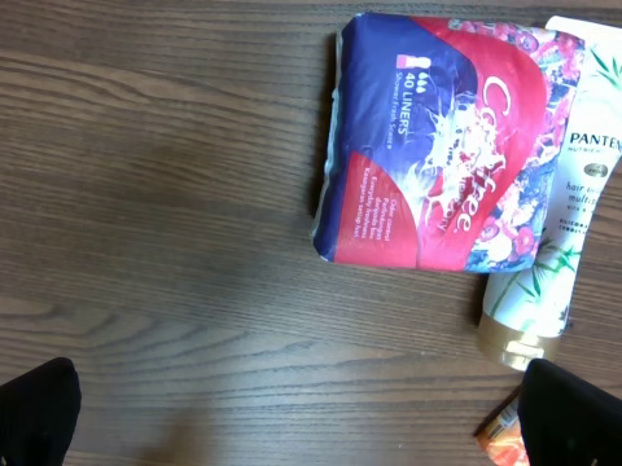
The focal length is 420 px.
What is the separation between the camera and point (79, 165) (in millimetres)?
262

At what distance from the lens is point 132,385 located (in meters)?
0.305

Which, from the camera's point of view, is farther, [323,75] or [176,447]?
[176,447]

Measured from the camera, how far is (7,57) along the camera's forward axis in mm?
242

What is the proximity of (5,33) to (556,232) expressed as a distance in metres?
0.343

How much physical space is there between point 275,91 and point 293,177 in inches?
2.18

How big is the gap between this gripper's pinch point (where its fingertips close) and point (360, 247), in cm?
14.5

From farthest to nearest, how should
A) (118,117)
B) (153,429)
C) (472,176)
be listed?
(153,429), (118,117), (472,176)

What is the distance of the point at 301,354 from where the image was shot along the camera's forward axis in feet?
1.015

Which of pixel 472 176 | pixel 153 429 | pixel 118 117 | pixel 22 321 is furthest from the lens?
pixel 153 429

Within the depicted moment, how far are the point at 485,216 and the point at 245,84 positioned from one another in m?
0.160

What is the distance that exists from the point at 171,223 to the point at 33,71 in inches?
4.83

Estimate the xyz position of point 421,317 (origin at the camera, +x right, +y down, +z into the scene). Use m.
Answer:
(0.080, 0.062, 0.310)

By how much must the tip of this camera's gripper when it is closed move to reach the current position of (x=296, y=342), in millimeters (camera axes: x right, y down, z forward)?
(-6, 46, 212)

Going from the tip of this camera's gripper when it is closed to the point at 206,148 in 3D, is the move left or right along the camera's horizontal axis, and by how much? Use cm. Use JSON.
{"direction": "left", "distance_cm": 6.1}

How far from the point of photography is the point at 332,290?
29.8cm

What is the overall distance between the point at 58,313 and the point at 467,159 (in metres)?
0.282

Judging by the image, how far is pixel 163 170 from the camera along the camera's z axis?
0.267 meters

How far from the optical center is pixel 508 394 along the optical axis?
0.333m

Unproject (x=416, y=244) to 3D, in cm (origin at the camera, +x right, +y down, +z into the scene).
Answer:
(5.7, 0.6, 23.3)

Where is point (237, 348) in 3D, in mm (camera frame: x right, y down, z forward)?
(-53, 84, 304)

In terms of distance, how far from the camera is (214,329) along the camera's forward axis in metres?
0.298

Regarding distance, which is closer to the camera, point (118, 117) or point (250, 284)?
point (118, 117)

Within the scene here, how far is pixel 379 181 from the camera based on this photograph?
22.3cm

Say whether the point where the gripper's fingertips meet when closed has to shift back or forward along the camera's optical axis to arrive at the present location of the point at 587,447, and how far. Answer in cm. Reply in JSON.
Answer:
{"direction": "back", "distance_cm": 2.5}

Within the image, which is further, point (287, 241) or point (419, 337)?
point (419, 337)
